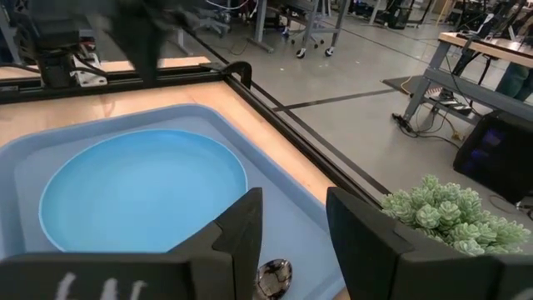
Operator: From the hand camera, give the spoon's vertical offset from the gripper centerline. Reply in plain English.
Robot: Relative to where the jaws point in the wrist view, the spoon is 0.170 meters down.
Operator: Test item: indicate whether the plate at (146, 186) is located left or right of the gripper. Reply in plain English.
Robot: To grasp the plate, the jaws have to slide left.
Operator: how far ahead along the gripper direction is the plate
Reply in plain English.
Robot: The fingertips would come level with the plate after a forward move of 0.249 meters.
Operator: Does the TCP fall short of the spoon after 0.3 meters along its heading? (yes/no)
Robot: No.
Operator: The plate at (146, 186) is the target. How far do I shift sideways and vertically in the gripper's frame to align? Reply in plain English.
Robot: In the end effector's frame, pointing the fingers straight at the plate at (146, 186) calls for a shift of 0.186 meters to the left and 0.128 meters down.
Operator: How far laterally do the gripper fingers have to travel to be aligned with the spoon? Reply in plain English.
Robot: The lateral offset of the spoon from the gripper fingertips is 0.003 meters to the left.
